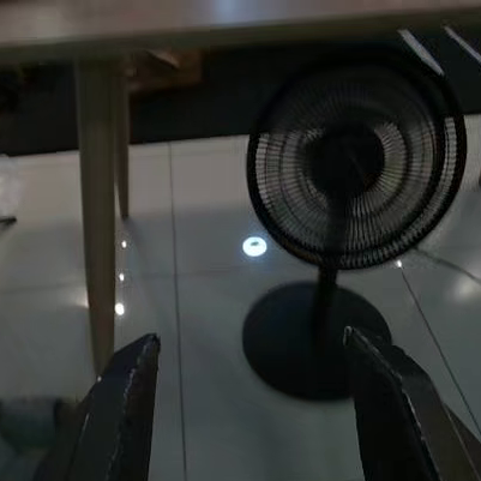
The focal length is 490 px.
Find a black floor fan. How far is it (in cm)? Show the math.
Position in the image: (358, 149)
Opposite edges: (248, 179), (407, 250)
Size in the image = √((407 - 248)² + (250 - 179)²) = 174 px
Actual size ≈ 27.0 cm
Distance from the camera = focal length × actual size / size in the image = 490 × 27.0 / 174 = 76.0 cm
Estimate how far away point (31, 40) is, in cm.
43.8
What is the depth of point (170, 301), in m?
1.18
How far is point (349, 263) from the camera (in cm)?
77.6
